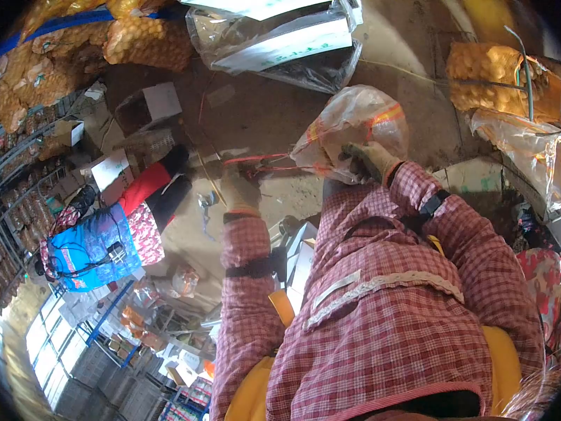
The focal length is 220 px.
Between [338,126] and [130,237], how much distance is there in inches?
38.05

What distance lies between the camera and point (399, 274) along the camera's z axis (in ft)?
0.57

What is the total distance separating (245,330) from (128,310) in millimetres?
3235

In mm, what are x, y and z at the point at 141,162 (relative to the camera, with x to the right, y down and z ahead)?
(-893, -316, 1148)

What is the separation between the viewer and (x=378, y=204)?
1.778ft

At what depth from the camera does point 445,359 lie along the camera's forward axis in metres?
0.08

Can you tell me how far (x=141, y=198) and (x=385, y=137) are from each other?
1.09m

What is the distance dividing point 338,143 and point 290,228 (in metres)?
0.73

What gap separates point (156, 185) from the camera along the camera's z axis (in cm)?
105.1

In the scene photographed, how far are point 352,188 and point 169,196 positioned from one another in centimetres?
112.8

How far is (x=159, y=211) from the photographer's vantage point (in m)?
1.16

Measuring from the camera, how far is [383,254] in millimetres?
233

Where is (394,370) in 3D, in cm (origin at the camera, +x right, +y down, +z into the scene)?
(7.5, 10.4, 9.7)

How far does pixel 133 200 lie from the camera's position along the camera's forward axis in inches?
35.69

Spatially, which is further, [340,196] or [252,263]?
[340,196]

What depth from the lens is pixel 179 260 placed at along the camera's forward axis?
2.19 meters

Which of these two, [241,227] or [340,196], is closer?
[241,227]

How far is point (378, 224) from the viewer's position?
14.45 inches

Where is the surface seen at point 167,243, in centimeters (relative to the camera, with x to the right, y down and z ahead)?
(-122.6, 34.9, 209.2)

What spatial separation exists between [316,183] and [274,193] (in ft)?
0.89
